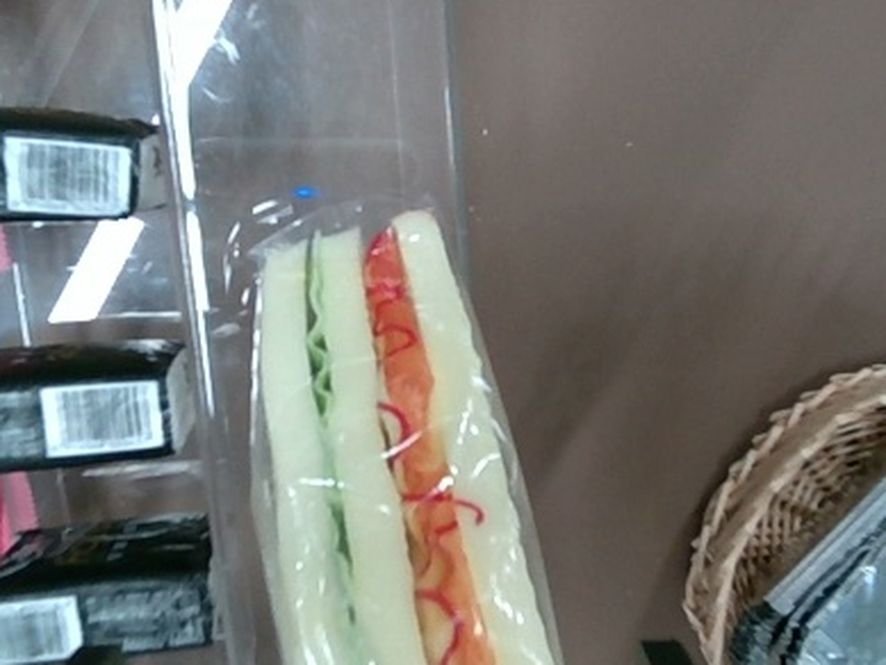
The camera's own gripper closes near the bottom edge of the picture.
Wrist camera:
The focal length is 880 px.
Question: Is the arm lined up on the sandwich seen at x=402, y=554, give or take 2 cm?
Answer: Yes.

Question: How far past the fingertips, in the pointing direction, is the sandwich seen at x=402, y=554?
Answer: 28 mm.

